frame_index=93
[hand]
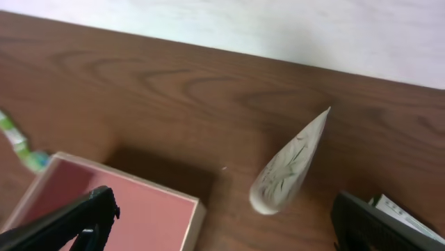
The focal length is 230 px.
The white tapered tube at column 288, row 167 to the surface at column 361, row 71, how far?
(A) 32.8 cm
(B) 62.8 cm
(A)
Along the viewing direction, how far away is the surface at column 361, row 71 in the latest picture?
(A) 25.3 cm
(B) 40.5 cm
(B)
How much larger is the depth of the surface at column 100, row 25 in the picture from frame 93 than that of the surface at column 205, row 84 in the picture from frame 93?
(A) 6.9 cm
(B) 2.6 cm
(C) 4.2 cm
(A)
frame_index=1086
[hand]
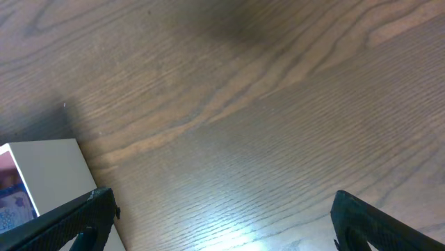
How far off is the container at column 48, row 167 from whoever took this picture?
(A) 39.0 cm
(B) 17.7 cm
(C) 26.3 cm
(C)
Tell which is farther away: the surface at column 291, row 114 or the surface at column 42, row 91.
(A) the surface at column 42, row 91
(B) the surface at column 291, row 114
(A)
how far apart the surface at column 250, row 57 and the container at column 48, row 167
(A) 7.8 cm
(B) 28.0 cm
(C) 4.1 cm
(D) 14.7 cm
(B)
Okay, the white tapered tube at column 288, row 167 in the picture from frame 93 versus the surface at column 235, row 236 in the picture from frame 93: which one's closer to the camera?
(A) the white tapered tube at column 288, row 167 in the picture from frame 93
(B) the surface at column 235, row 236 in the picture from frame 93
(A)
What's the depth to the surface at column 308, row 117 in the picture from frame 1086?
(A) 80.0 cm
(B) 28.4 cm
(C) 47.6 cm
(B)
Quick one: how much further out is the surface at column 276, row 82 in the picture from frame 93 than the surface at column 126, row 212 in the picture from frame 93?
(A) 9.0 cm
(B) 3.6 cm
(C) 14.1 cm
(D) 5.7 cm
(A)
